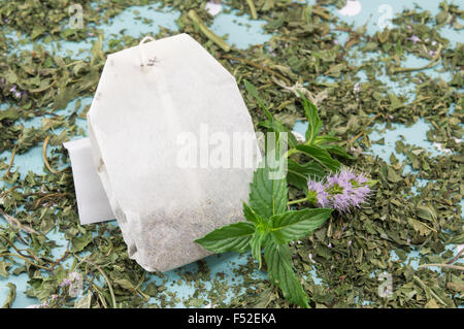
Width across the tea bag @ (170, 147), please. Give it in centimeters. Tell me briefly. Approximately 4.3 centimeters.
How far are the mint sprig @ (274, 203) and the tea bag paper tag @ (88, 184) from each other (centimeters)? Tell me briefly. About 5.5 centimeters.
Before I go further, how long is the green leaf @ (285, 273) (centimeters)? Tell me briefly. Maybe 1.8 centimeters.
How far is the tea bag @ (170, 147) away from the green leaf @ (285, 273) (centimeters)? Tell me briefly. Approximately 4.4 centimeters.
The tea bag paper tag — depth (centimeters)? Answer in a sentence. I'd say 23.0 centimeters.
